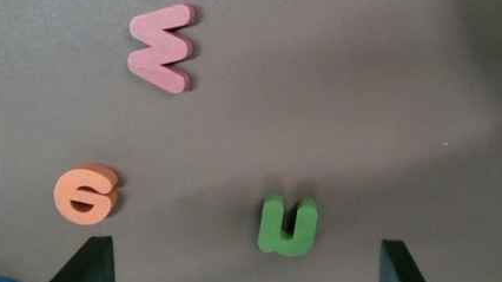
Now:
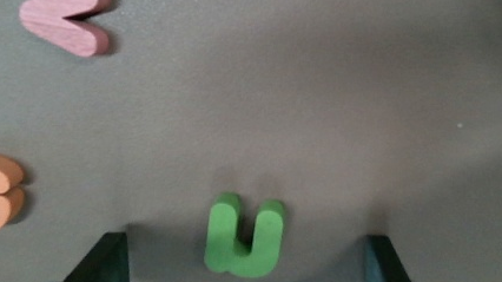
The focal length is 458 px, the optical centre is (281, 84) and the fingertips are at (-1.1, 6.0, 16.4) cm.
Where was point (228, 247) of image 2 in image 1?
[276, 233]
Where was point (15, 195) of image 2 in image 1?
[113, 194]
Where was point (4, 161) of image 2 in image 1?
[107, 169]
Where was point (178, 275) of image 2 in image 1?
[237, 252]
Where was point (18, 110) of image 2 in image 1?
[120, 131]
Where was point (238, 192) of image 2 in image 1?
[283, 192]
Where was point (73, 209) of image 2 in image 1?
[156, 205]
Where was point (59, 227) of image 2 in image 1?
[144, 219]
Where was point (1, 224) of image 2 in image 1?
[103, 217]
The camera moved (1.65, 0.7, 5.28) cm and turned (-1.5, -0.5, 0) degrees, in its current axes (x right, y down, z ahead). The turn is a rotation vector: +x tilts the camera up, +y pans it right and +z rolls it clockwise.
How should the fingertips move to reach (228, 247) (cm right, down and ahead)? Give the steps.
Match in image 1: (276, 233)
Lens distortion: small
Without the rotation = (276, 233) rotated by (1.5, 0.5, 0) degrees = (280, 220)
Parallax in x = 280 - 228 = 52 px
Pixels from centre = 280 - 281 = -1 px
Depth = (focal length × move right - pixels from centre × move ahead) / parallax = (458 × 1.65 - (-1) × 5.28) / 52 = (755.7 - (-5.28)) / 52 = 760.98 / 52 = 14.6 cm
Right of the camera = (x - centre x) × depth / focal length = (228 - 281) × 14.6 / 458 = -1.7 cm
Down from the camera = (y - centre y) × depth / focal length = (247 - 84) × 14.6 / 458 = 5.2 cm
Offset = (right, down, depth) - fingertips = (-1.7, 5.2, 14.6) - (-1.1, 6.0, 16.4) = (-0.6, -0.8, -1.8) cm
Between the fingers? yes
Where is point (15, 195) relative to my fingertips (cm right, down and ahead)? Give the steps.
Match in image 1: (113, 194)
Lens distortion: small
Without the rotation = (113, 194) rotated by (1.5, 0.5, 0) degrees = (118, 181)
Parallax in x = 118 - 15 = 103 px
Pixels from centre = 118 - 281 = -163 px
Depth = (focal length × move right - pixels from centre × move ahead) / parallax = (458 × 1.65 - (-163) × 5.28) / 103 = (755.7 - (-860.64)) / 103 = 1616.34 / 103 = 15.7 cm
Right of the camera = (x - centre x) × depth / focal length = (15 - 281) × 15.7 / 458 = -9.1 cm
Down from the camera = (y - centre y) × depth / focal length = (195 - 84) × 15.7 / 458 = 3.8 cm
Offset = (right, down, depth) - fingertips = (-9.1, 3.8, 15.7) - (-1.1, 6.0, 16.4) = (-8.0, -2.2, -0.7) cm
Between the fingers? no
